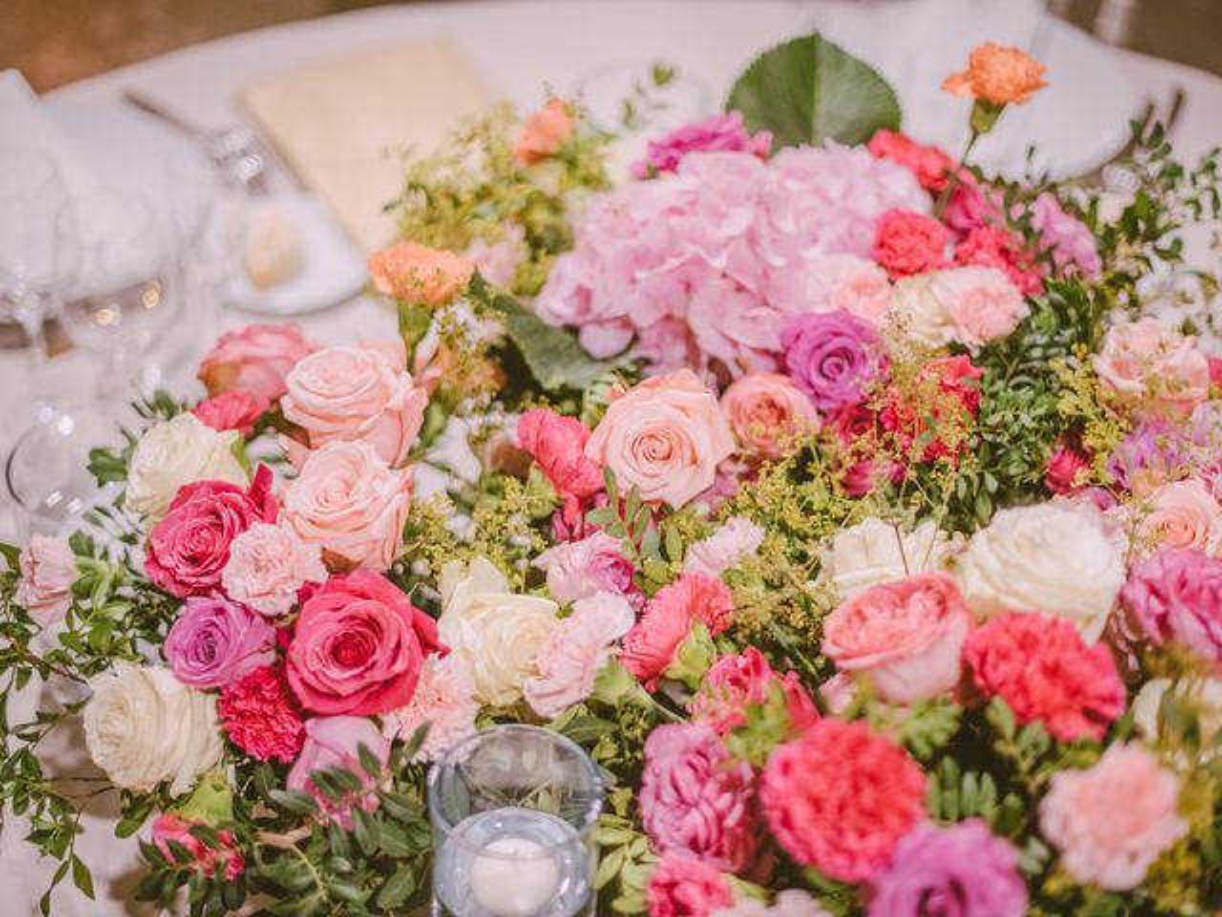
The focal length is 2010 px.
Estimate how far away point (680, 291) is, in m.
1.037
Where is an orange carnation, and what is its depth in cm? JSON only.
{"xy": [997, 75], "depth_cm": 102.0}
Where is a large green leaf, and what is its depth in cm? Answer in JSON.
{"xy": [814, 94], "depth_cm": 115.9}
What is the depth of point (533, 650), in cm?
89.5
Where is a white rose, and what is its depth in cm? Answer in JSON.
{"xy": [1045, 566], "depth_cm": 83.4}
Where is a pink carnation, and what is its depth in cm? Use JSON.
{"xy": [841, 799], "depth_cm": 78.0}
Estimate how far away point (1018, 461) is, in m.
0.965
